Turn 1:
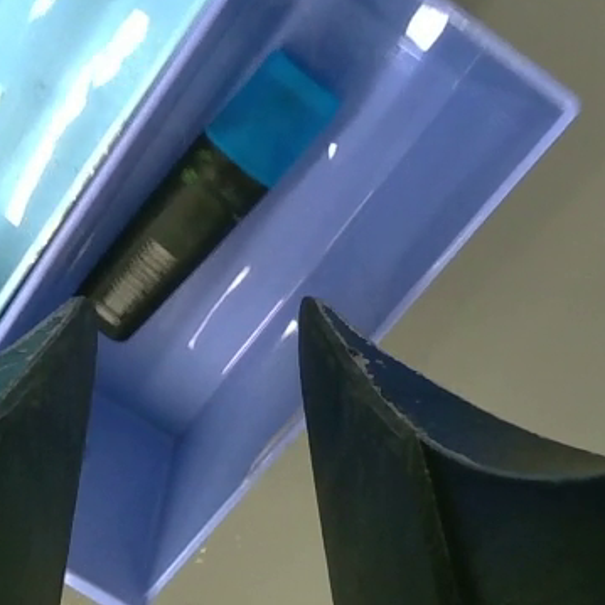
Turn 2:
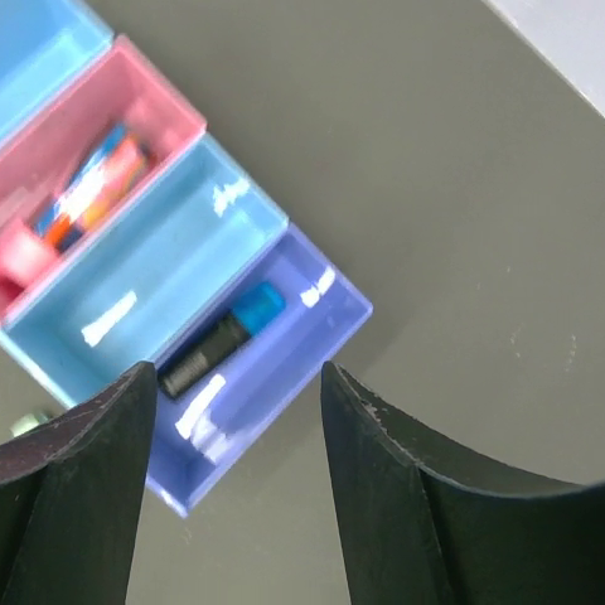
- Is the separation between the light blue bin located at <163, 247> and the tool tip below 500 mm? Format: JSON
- {"estimate": true}
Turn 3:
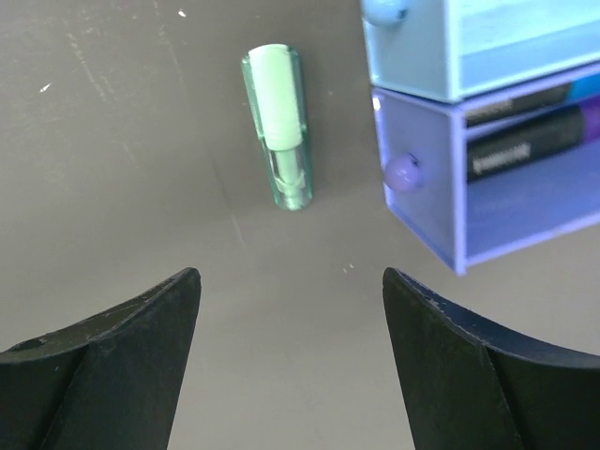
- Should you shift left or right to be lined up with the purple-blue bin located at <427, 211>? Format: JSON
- {"estimate": "right"}
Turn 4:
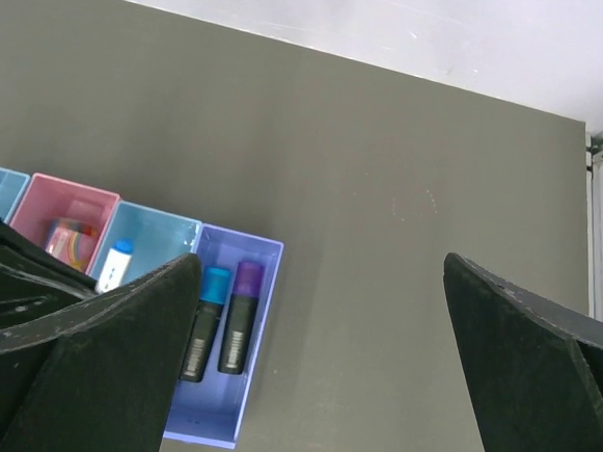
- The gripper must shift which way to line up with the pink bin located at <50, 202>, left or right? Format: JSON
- {"estimate": "left"}
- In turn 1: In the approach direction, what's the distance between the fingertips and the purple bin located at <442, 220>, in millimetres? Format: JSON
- {"estimate_mm": 19}
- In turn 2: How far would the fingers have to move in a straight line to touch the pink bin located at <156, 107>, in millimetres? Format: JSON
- {"estimate_mm": 250}
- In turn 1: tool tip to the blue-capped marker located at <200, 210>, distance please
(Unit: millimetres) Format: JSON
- {"estimate_mm": 56}
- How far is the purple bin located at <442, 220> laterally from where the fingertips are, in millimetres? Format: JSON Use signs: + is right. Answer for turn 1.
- {"right_mm": 57}
